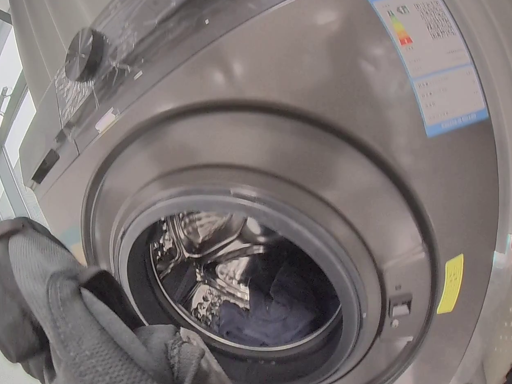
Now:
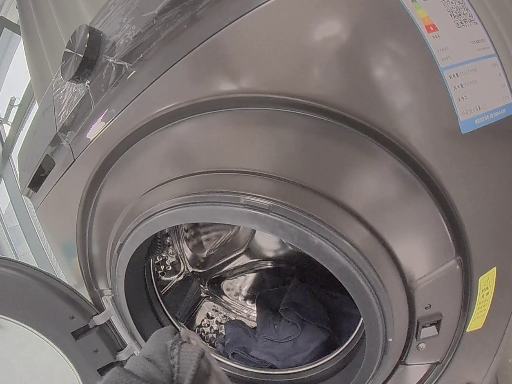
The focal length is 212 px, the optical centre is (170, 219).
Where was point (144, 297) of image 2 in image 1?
[144, 280]
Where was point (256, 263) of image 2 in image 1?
[249, 248]
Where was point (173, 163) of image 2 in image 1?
[171, 158]
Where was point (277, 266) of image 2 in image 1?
[268, 251]
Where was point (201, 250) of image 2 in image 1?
[196, 236]
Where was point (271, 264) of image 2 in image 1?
[262, 248]
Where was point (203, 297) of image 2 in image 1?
[199, 281]
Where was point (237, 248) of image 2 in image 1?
[230, 233]
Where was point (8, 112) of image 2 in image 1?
[0, 102]
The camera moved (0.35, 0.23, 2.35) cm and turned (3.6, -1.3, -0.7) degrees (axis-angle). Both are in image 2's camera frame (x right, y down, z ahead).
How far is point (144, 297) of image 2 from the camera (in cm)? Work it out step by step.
In image 1: (144, 280)
Lens distortion: small
Without the rotation = (144, 280) rotated by (-3.6, 1.3, 0.7) degrees = (148, 294)
Parallax in x = 148 − 144 = 4 px, too small to triangulate
Depth ≈ 32.0 cm
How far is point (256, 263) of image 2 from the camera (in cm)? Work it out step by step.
In image 1: (249, 248)
Lens distortion: small
Without the rotation = (249, 248) rotated by (-3.6, 1.3, 0.7) degrees = (255, 263)
Parallax in x = 255 − 256 = -1 px, too small to triangulate
Depth ≈ 46.3 cm
